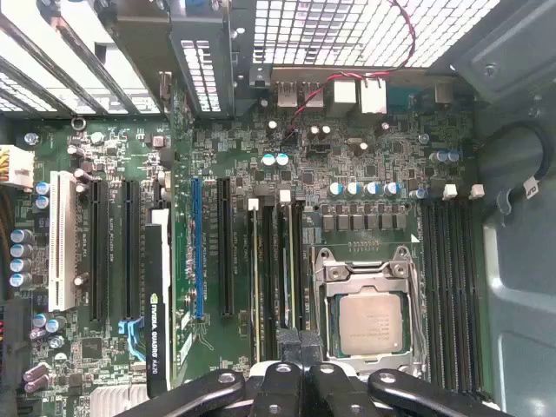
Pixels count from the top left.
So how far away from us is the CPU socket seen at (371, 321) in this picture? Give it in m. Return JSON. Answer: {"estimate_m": 0.23}
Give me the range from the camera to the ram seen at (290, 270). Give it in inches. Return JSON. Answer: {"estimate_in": 9}
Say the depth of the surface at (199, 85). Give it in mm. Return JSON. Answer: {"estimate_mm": 185}
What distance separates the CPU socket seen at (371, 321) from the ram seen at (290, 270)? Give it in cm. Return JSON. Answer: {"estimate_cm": 6}
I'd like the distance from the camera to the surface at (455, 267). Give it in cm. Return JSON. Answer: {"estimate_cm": 24}
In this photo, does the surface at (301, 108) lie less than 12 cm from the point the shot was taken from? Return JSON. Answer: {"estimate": false}
